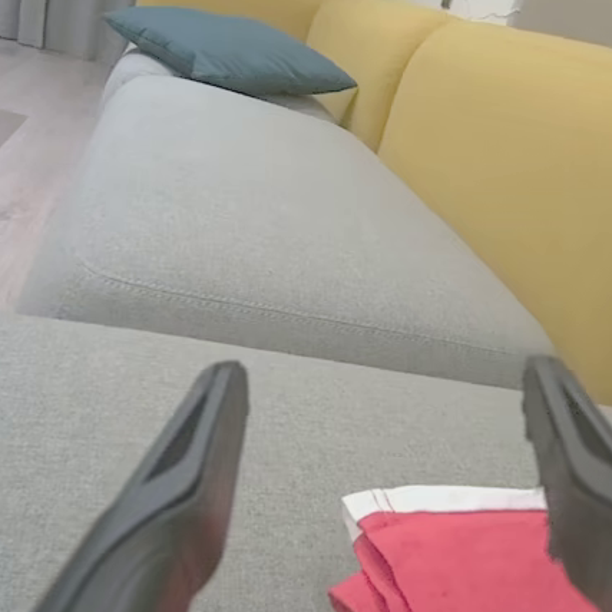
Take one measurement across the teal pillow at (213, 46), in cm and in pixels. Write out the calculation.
True span: about 65.6 cm
Endpoints: (104, 18), (354, 84)
Span in the image = sqrt((354 - 104)^2 + (84 - 18)^2) = 259 px
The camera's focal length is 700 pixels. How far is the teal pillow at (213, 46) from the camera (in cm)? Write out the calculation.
Depth = focal length * true span / span in the image = 700 * 65.6 / 259 = 177.3 cm
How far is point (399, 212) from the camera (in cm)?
101.2
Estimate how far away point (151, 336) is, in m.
0.480
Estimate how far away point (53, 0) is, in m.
3.329
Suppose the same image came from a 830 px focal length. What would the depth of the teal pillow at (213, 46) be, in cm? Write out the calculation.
Depth = focal length * true span / span in the image = 830 * 65.6 / 259 = 210.2 cm
